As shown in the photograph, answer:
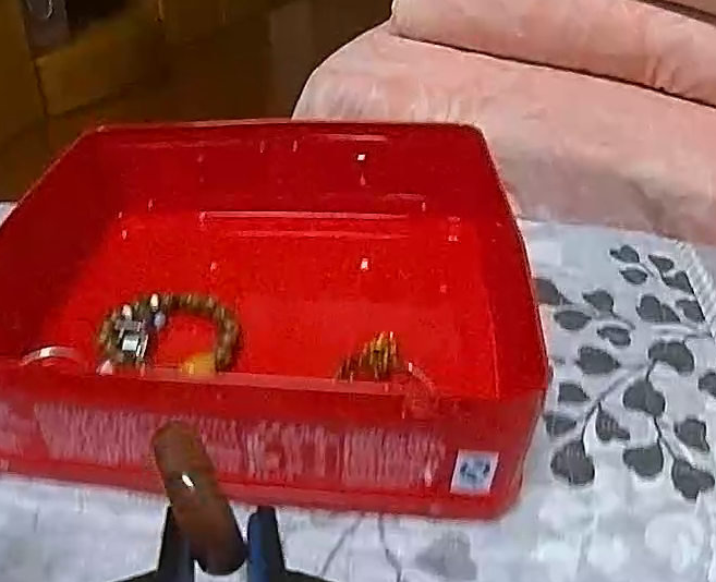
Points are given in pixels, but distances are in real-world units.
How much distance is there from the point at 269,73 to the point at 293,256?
187.9 cm

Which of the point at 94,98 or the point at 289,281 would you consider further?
the point at 94,98

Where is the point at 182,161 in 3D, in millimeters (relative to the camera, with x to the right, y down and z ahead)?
(-108, -83, 409)

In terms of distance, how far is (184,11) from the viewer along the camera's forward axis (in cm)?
222.4

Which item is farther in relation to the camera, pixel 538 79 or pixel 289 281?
pixel 538 79

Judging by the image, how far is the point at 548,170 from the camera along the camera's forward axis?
2.347 feet

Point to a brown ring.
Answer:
(196,492)

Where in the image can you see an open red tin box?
[516,370]

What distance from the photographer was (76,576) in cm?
21.8

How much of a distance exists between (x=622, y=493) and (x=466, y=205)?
21.1cm

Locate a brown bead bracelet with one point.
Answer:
(167, 330)

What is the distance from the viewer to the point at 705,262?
40.2cm

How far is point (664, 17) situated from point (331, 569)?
830mm

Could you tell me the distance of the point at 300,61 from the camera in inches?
88.30

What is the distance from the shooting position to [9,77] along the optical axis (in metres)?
1.586

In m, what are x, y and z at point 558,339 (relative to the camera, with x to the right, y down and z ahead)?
(0.105, 0.023, 0.337)

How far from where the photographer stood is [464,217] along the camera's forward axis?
42.1 cm

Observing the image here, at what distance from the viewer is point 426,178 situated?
410mm

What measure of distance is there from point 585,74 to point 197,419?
31.96 inches

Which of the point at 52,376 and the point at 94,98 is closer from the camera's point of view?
the point at 52,376
